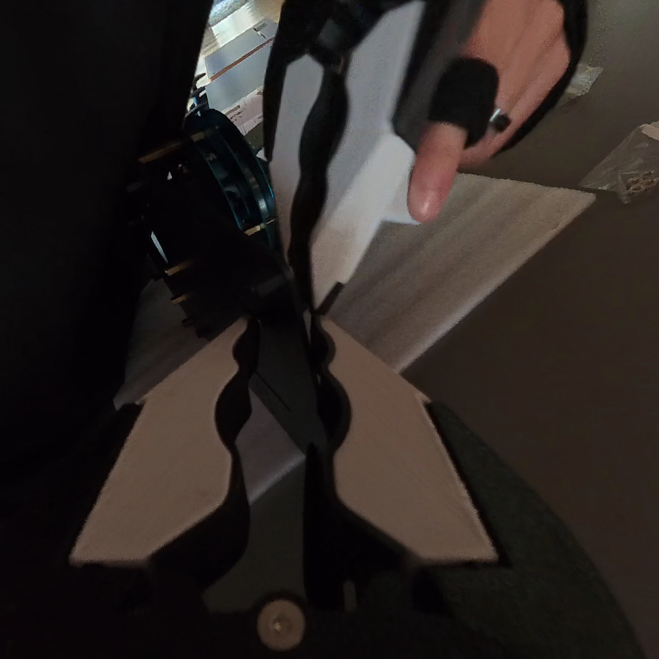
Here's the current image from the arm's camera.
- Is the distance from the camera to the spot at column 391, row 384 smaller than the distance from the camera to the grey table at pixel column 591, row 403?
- Yes
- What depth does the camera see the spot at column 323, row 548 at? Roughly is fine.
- 176 millimeters
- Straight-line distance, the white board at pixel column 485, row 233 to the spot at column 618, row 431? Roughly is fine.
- 146 millimeters
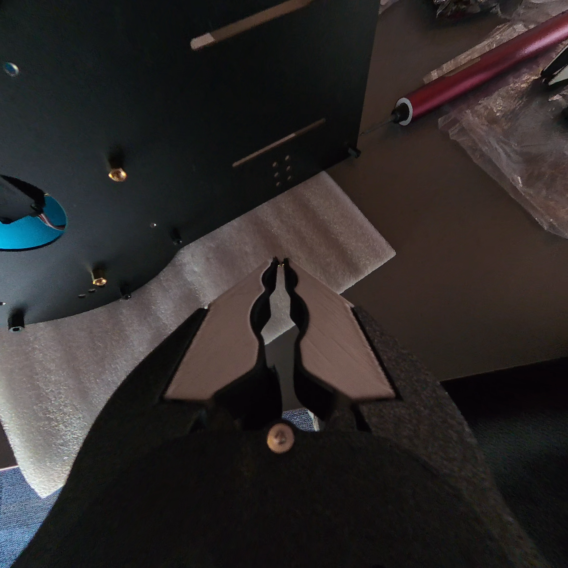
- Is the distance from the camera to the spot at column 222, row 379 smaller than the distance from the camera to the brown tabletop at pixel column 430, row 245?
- Yes
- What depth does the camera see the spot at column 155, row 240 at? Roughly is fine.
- 154 millimeters
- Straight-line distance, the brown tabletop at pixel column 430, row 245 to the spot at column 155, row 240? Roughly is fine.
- 187 millimeters
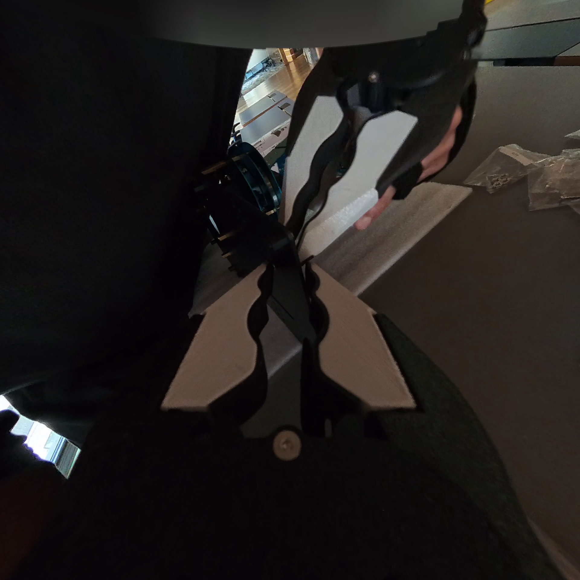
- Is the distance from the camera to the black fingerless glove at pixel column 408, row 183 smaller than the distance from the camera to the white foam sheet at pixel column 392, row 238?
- Yes
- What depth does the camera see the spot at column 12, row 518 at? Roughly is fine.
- 167 millimeters
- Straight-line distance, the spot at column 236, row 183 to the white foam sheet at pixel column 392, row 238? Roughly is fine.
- 177 millimeters
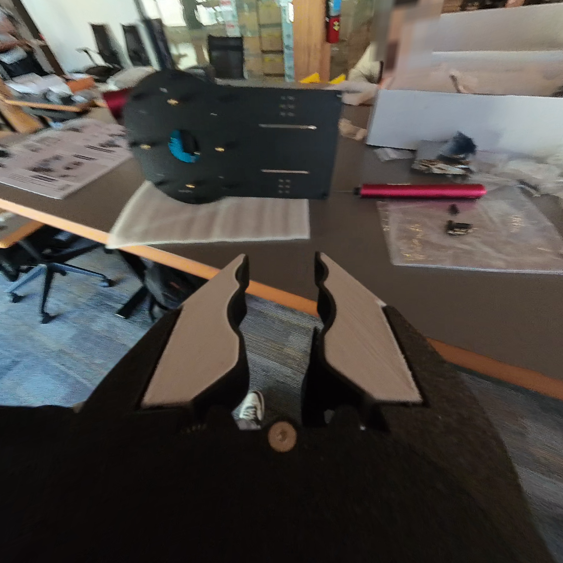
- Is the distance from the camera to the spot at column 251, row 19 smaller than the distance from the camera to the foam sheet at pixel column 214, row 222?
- No
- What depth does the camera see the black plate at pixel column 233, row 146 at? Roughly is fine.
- 329 millimeters
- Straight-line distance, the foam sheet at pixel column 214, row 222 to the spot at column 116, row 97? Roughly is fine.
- 601 millimeters
